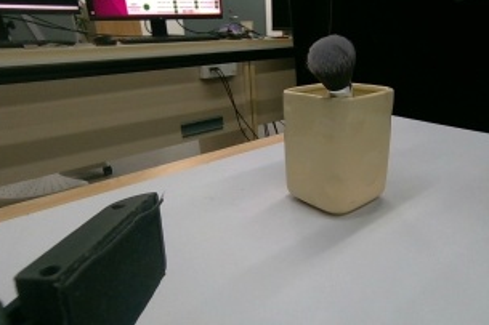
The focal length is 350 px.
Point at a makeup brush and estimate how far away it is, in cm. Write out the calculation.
Position in the image: (331, 58)
Endpoints: (308, 66), (353, 66)
Span in pixels = 353 - 308 = 45 px
True span ≈ 3.3 cm
Depth = focal length · true span / span in pixels = 350 · 3.3 / 45 = 25.7 cm
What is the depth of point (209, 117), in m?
1.562
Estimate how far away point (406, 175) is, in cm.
41.3
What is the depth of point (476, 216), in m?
0.317
